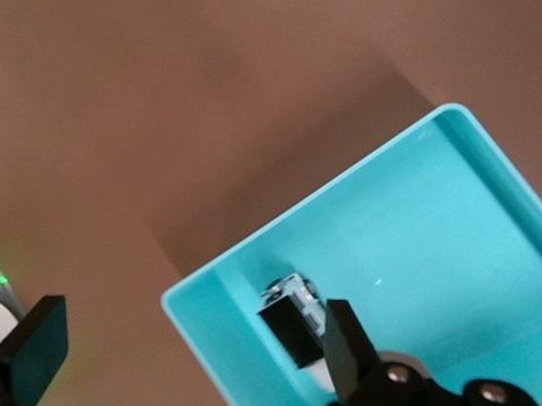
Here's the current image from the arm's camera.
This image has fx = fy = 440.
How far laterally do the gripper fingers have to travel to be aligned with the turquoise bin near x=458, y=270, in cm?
23.6 centimeters to the right
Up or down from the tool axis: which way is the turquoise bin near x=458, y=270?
down
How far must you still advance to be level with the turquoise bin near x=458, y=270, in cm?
around 25.2 centimeters
